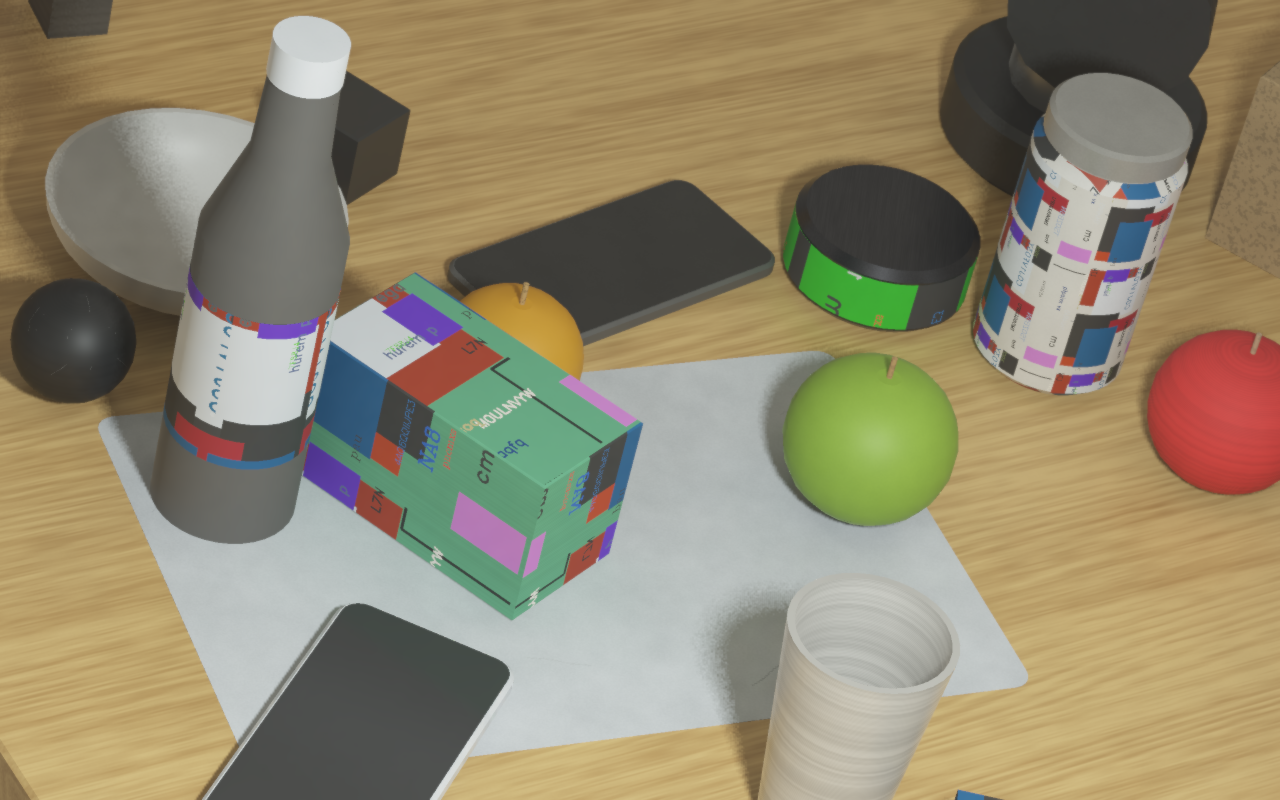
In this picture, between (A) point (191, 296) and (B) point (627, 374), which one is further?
(B) point (627, 374)

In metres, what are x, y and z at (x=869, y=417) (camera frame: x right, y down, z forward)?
(0.095, 0.007, 2.035)

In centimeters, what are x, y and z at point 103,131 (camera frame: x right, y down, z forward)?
(-23.3, -11.7, 213.4)

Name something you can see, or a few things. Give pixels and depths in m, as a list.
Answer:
- box (468, 446): 1.960 m
- jar (1083, 234): 2.115 m

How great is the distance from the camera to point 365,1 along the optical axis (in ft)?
7.562

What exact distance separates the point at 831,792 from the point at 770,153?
47.4 cm

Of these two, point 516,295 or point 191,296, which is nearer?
point 191,296

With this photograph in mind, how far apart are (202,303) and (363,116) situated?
26.4 cm

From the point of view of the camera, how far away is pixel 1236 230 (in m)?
2.281

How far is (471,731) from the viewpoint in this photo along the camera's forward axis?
1.919 m

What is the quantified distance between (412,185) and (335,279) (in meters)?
0.283

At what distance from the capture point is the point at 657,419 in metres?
2.107

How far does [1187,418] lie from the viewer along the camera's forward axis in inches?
83.01

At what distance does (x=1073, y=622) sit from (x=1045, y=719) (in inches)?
2.58

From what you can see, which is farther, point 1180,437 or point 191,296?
point 1180,437

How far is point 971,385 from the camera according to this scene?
2.170 m

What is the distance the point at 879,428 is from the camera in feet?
6.672

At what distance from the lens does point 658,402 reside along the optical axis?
2116 mm
